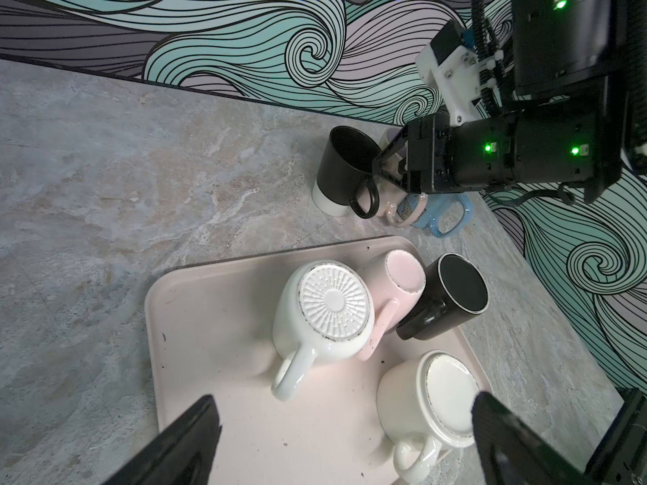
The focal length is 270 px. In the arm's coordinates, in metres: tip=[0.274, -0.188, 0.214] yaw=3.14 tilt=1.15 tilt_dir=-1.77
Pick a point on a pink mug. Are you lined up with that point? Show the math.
Pink mug: at (391, 275)
Going straight down, the gripper lands at: (250, 446)
Gap right in the image ≈ 0.102 m
Gap up in the image ≈ 0.133 m
Image right, in the arm's axes = (cos(yaw), sin(yaw)) = (cos(3.14), sin(3.14)) = (-1.000, 0.002)
Image up, in the arm's axes = (-sin(yaw), cos(yaw)) = (-0.002, -1.000)
Move = gap right · image right + gap up · image up = 0.102 · (-1.000, 0.002) + 0.133 · (-0.002, -1.000) = (-0.102, -0.133) m
Target = tip + move = (0.274, -0.188) + (-0.102, -0.133) = (0.172, -0.321) m
Distance to move = √((-0.102)² + (-0.133)²) = 0.168 m
Lined up (within 0.02 m)? 0.168 ≥ 0.02, so no
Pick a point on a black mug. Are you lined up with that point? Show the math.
Black mug: at (351, 150)
Going straight down, the gripper lands at: (250, 446)
Gap right in the image ≈ 0.075 m
Gap up in the image ≈ 0.355 m
Image right, in the arm's axes = (cos(yaw), sin(yaw)) = (cos(3.14), sin(3.14)) = (-1.000, 0.002)
Image up, in the arm's axes = (-sin(yaw), cos(yaw)) = (-0.002, -1.000)
Move = gap right · image right + gap up · image up = 0.075 · (-1.000, 0.002) + 0.355 · (-0.002, -1.000) = (-0.076, -0.355) m
Target = tip + move = (0.274, -0.188) + (-0.076, -0.355) = (0.198, -0.543) m
Distance to move = √((-0.076)² + (-0.355)²) = 0.363 m
Lined up (within 0.02 m)? 0.363 ≥ 0.02, so no
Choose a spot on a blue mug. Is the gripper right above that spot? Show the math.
Blue mug: at (440, 207)
Going straight down, the gripper lands at: (250, 446)
Gap right in the image ≈ 0.250 m
Gap up in the image ≈ 0.318 m
Image right, in the arm's axes = (cos(yaw), sin(yaw)) = (cos(3.14), sin(3.14)) = (-1.000, 0.002)
Image up, in the arm's axes = (-sin(yaw), cos(yaw)) = (-0.002, -1.000)
Move = gap right · image right + gap up · image up = 0.250 · (-1.000, 0.002) + 0.318 · (-0.002, -1.000) = (-0.251, -0.318) m
Target = tip + move = (0.274, -0.188) + (-0.251, -0.318) = (0.023, -0.506) m
Distance to move = √((-0.251)² + (-0.318)²) = 0.405 m
Lined up (within 0.02 m)? 0.405 ≥ 0.02, so no
